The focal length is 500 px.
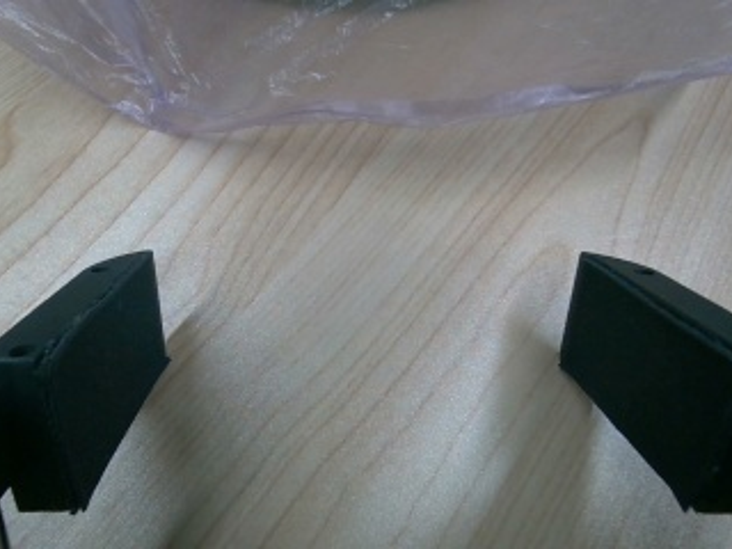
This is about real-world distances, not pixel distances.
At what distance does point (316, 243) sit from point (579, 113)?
79mm

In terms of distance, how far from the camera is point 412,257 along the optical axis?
0.367 feet

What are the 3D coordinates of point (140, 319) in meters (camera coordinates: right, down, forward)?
(-0.037, 0.007, 0.079)

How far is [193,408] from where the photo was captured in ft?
0.308

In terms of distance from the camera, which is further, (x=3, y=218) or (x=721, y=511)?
(x=3, y=218)

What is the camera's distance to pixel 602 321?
0.273 feet

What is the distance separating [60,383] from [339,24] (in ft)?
0.412

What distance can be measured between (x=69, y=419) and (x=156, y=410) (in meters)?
0.034

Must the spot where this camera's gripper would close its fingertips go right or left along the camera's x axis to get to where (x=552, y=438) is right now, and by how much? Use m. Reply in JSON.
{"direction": "right", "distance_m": 0.035}

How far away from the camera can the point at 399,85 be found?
0.135 metres

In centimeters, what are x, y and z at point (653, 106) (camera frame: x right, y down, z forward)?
(7.6, -4.5, 13.8)

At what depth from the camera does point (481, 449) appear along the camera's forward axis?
0.313 ft

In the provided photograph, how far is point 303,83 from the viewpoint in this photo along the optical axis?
0.133 m

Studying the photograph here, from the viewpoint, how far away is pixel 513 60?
142 mm

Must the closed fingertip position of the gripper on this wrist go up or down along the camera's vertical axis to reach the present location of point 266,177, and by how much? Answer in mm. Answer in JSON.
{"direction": "up", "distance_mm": 31}

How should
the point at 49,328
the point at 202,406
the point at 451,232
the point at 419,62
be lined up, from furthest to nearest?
the point at 419,62 > the point at 451,232 > the point at 202,406 > the point at 49,328

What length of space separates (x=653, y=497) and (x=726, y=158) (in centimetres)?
8.8

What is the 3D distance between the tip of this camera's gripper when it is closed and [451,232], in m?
0.026

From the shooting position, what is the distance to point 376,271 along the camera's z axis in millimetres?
110

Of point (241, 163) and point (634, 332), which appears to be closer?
point (634, 332)

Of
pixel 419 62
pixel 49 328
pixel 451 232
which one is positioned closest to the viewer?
pixel 49 328

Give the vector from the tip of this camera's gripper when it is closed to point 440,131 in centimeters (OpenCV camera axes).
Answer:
(1.9, -4.4, 1.5)

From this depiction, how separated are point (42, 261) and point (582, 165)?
12.9 centimetres

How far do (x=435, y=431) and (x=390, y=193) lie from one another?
0.180ft

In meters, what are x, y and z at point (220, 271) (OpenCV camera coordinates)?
(-0.032, -0.001, 0.107)

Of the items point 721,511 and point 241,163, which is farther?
point 241,163

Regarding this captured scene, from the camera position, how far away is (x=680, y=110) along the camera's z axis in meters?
0.138
